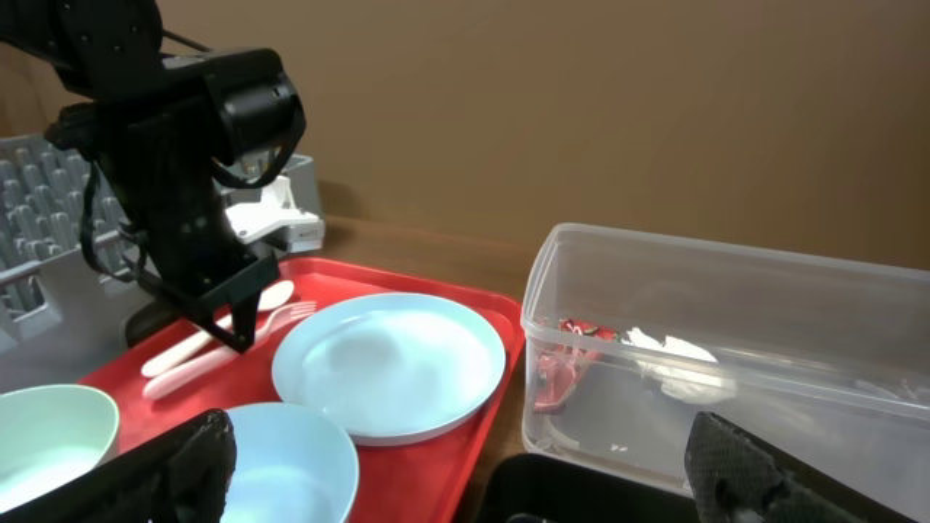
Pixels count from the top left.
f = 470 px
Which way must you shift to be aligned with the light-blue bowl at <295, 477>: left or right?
Left.
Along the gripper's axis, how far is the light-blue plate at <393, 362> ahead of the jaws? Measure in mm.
Roughly 253 mm.
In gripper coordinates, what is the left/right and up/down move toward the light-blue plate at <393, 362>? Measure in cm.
Left 5.9 cm; down 17.2 cm.
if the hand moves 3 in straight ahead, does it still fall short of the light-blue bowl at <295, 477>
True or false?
True.
